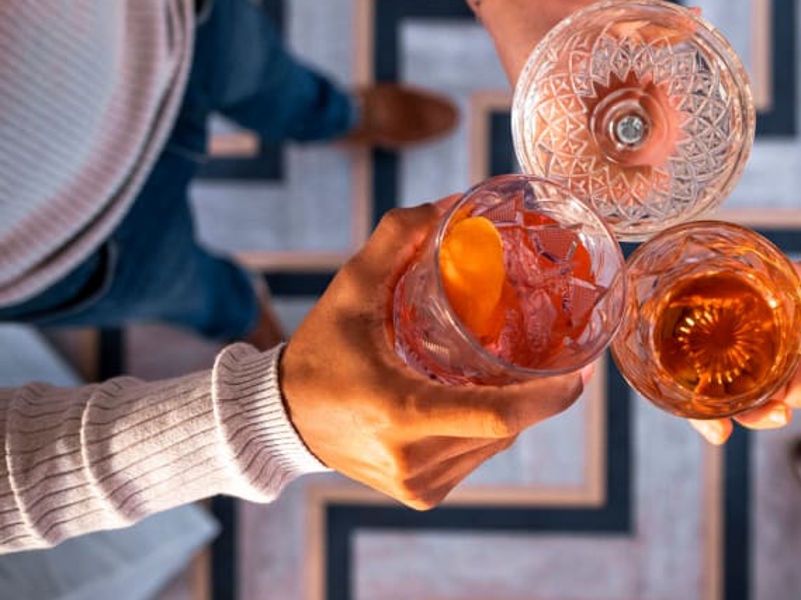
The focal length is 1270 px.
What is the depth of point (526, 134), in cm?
61.5
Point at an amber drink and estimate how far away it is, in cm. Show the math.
Position in the image: (711, 321)
Endpoints: (682, 415), (739, 226)
Size in pixels = √((739 - 682)² + (415 - 226)²) = 197 px
Actual size ≈ 9.4 cm
Depth = focal length · actual size / size in pixels = 1270 · 9.4 / 197 = 60.6 cm
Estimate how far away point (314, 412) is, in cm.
55.4
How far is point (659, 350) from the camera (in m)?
0.61
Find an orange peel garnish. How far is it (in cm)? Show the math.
Position in the image: (474, 273)
Endpoints: (470, 217), (482, 340)
Size in pixels = √((482 - 470)² + (340 - 217)²) = 124 px
Actual size ≈ 5.3 cm
Depth = focal length · actual size / size in pixels = 1270 · 5.3 / 124 = 54.3 cm
